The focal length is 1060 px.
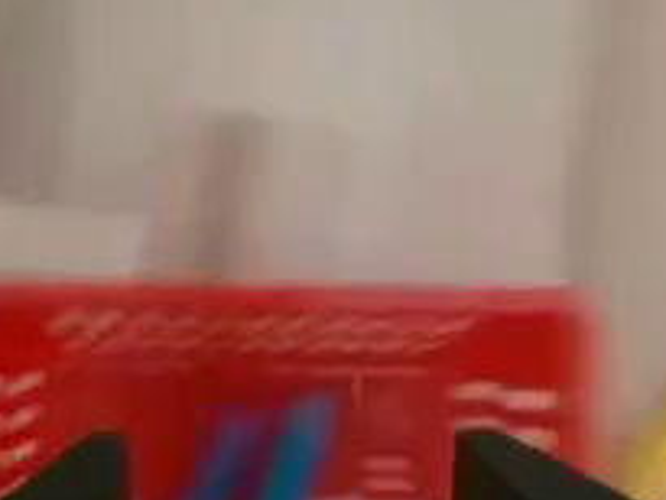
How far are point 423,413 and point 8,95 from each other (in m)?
0.116

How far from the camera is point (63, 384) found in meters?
0.221

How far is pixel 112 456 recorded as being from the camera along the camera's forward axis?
3.77 inches

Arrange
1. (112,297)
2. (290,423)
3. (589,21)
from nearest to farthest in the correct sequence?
(112,297)
(290,423)
(589,21)

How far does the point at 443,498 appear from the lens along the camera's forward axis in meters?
0.232

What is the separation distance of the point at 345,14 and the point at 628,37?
0.064 m

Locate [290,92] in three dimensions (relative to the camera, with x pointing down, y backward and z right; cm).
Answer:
(-3.5, -23.7, -1.0)

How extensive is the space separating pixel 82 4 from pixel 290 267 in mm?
75

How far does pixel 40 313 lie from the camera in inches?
6.94

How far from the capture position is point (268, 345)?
0.671 ft

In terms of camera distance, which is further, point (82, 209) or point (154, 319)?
point (82, 209)

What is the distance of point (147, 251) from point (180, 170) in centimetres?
1.9

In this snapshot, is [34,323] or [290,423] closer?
[34,323]

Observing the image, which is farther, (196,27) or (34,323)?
(196,27)

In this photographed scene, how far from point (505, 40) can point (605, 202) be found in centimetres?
4.3

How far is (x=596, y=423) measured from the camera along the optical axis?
0.790 feet

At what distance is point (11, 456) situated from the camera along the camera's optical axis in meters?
0.204

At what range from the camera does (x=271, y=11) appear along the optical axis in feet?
0.781

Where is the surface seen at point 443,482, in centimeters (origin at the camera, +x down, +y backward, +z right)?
(5.1, -23.3, 2.3)

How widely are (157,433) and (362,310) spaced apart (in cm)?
6.8

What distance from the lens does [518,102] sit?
24.4cm

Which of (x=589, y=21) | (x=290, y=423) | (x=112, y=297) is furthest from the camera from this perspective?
(x=589, y=21)

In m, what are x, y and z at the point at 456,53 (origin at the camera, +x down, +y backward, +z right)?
(-0.044, -0.243, 0.027)
